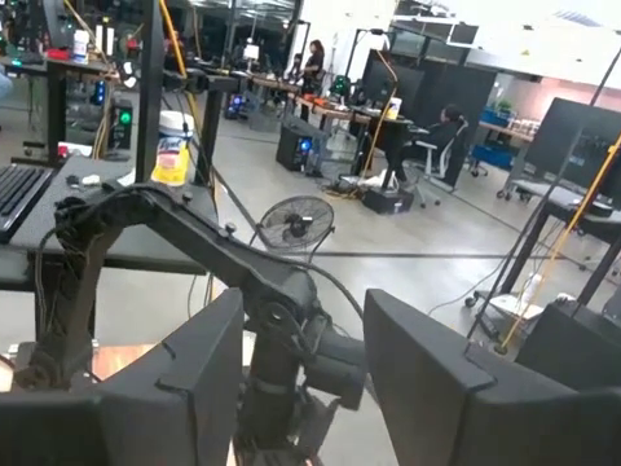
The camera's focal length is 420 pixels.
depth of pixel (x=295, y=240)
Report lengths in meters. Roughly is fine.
3.0 m.

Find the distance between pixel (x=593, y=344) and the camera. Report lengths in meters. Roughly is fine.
2.1 m.

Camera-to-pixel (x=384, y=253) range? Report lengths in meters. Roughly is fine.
3.8 m.

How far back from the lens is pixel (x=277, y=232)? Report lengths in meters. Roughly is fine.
3.0 m.

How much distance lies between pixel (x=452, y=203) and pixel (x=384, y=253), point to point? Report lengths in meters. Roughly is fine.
2.4 m.

